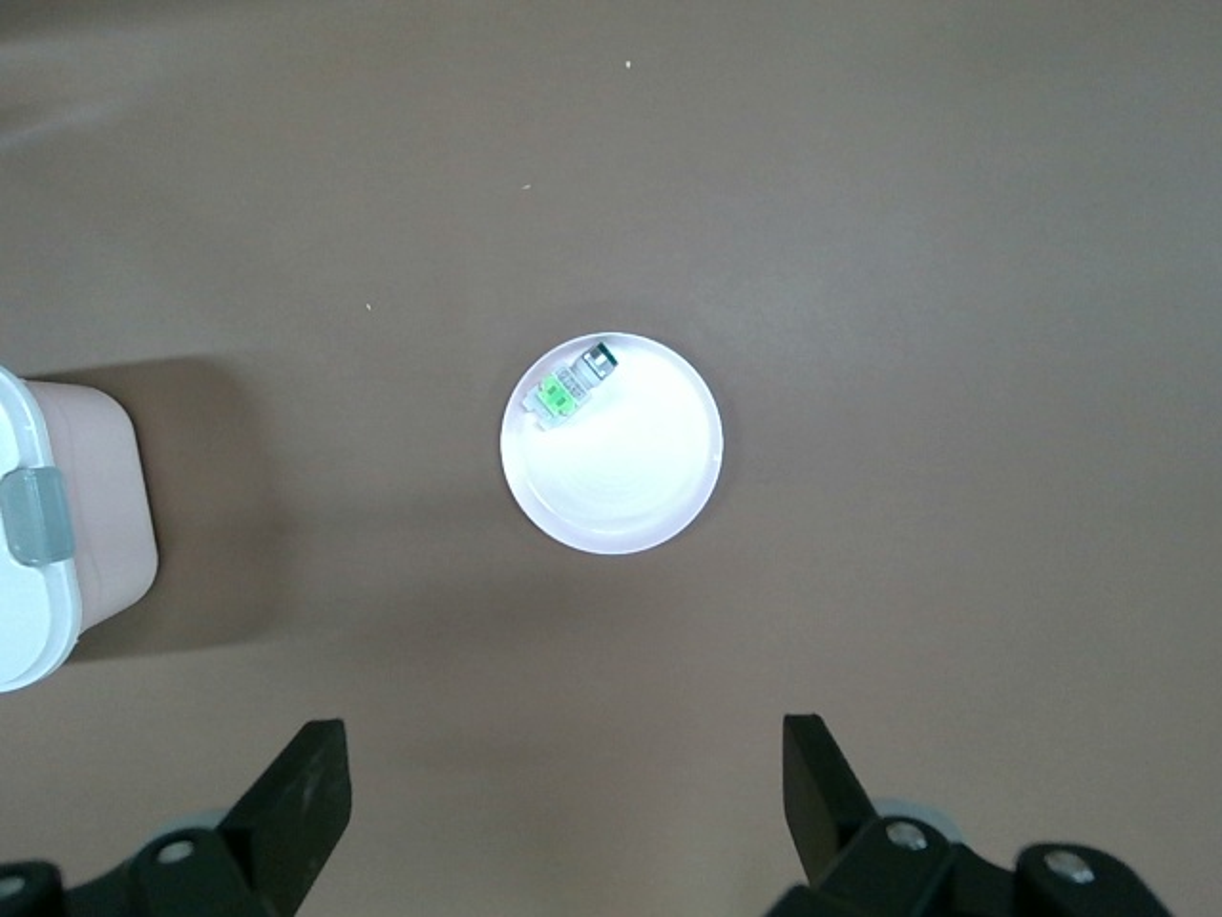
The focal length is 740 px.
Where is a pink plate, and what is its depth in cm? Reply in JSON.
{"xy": [621, 478], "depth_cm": 63.3}
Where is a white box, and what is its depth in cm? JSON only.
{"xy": [48, 554], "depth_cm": 49.5}
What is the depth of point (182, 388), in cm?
63.9
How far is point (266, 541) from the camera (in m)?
0.65
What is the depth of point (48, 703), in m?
0.67
